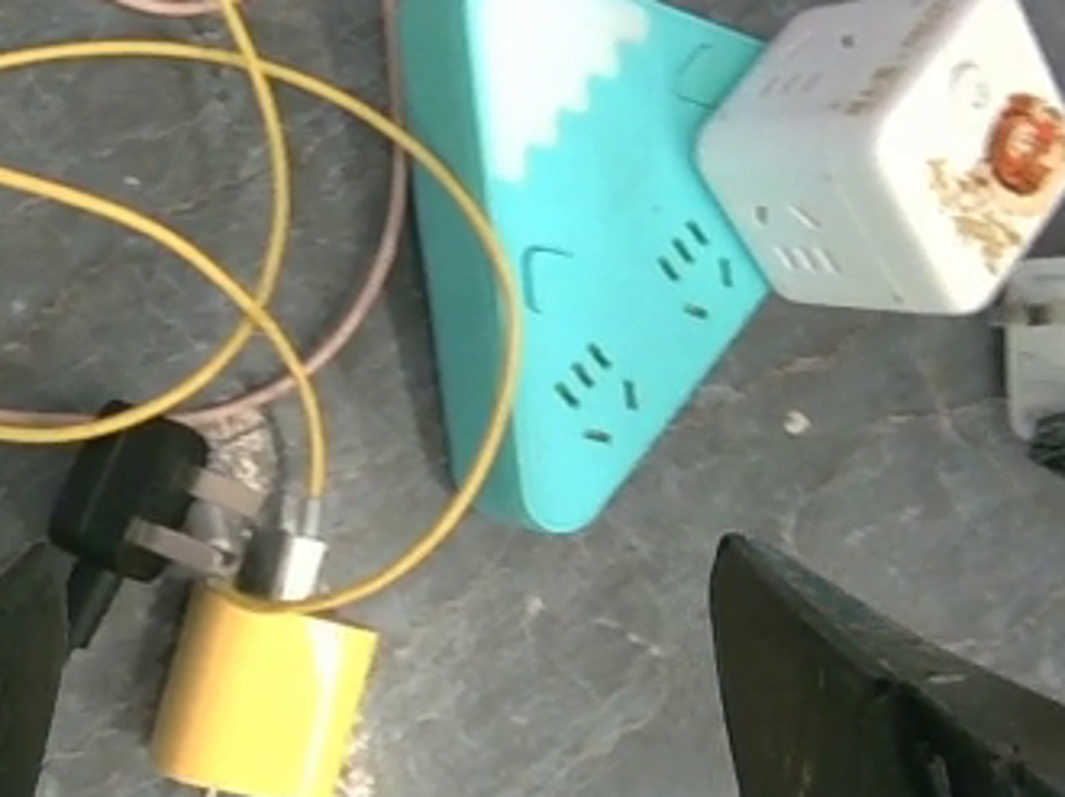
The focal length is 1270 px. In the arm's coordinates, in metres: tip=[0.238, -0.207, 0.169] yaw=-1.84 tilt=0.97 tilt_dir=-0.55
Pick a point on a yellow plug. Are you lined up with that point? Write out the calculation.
Yellow plug: at (263, 695)
Where the gripper would land if it went straight down: (166, 529)
Offset right in the image ≈ 0.023 m
Offset up in the image ≈ -0.037 m
Image right, in the arm's axes = (cos(yaw), sin(yaw)) = (cos(-1.84), sin(-1.84)) = (-0.266, -0.964)
Image up, in the arm's axes = (-sin(yaw), cos(yaw)) = (0.964, -0.266)
Move = offset right × image right + offset up × image up = 0.023 × (-0.266, -0.964) + (-0.037) × (0.964, -0.266) = (-0.042, -0.012) m
Target = tip + move = (0.238, -0.207) + (-0.042, -0.012) = (0.196, -0.219) m
Distance to move = √((-0.042)² + (-0.012)²) = 0.044 m
Lined up (within 0.02 m)? 0.044 ≥ 0.02, so no
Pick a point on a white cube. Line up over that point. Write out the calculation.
White cube: at (892, 153)
Where the gripper would land if it went straight down: (166, 529)
Offset right in the image ≈ 0.136 m
Offset up in the image ≈ 0.078 m
Image right, in the arm's axes = (cos(yaw), sin(yaw)) = (cos(-1.84), sin(-1.84)) = (-0.266, -0.964)
Image up, in the arm's axes = (-sin(yaw), cos(yaw)) = (0.964, -0.266)
Move = offset right × image right + offset up × image up = 0.136 × (-0.266, -0.964) + 0.078 × (0.964, -0.266) = (0.039, -0.152) m
Target = tip + move = (0.238, -0.207) + (0.039, -0.152) = (0.277, -0.359) m
Distance to move = √(0.039² + (-0.152)²) = 0.157 m
Lined up to begin with (within 0.02 m)? 0.157 ≥ 0.02, so no
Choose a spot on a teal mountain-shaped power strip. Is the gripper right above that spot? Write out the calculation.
Teal mountain-shaped power strip: at (563, 91)
Where the gripper would land if it went straight down: (166, 529)
Offset right in the image ≈ 0.086 m
Offset up in the image ≈ 0.098 m
Image right, in the arm's axes = (cos(yaw), sin(yaw)) = (cos(-1.84), sin(-1.84)) = (-0.266, -0.964)
Image up, in the arm's axes = (-sin(yaw), cos(yaw)) = (0.964, -0.266)
Move = offset right × image right + offset up × image up = 0.086 × (-0.266, -0.964) + 0.098 × (0.964, -0.266) = (0.072, -0.109) m
Target = tip + move = (0.238, -0.207) + (0.072, -0.109) = (0.310, -0.316) m
Distance to move = √(0.072² + (-0.109)²) = 0.131 m
Lined up (within 0.02 m)? 0.131 ≥ 0.02, so no
